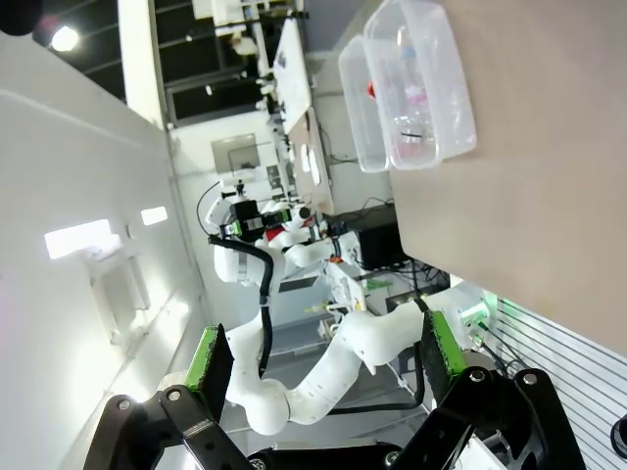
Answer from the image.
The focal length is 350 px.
Behind the spot at pixel (347, 199), at a greater camera distance, sits the spot at pixel (251, 51), by 5.6 ft.
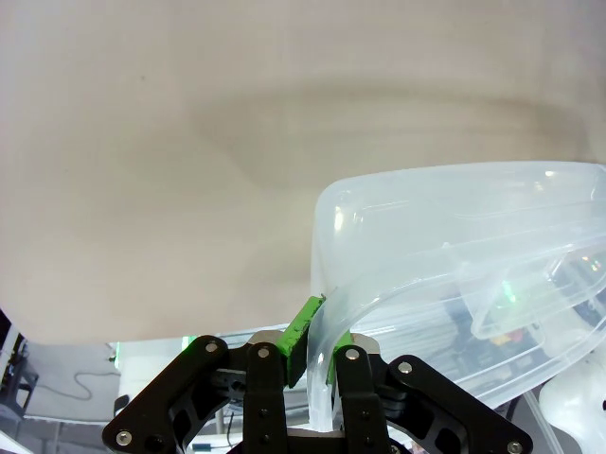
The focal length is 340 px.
Behind the spot at pixel (131, 433), at a greater camera distance, sits the spot at pixel (234, 274), by 1.0 ft.
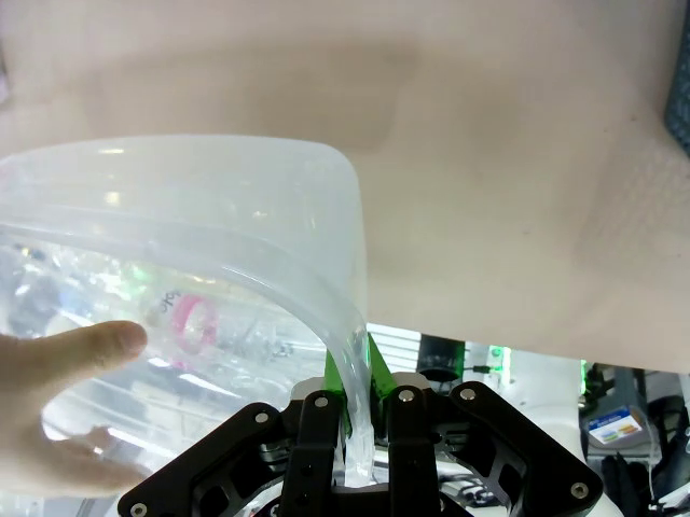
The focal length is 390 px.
Behind the spot at pixel (559, 92), at a greater camera distance, sits the spot at pixel (468, 333), by 0.6 ft.
